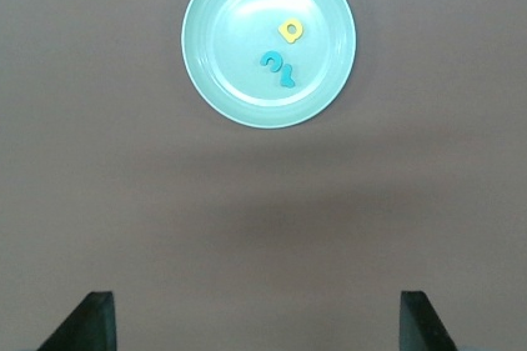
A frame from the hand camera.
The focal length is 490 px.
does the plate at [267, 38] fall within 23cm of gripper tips No.
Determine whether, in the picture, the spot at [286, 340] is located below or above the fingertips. Below.
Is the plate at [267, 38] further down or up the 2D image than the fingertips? Up.
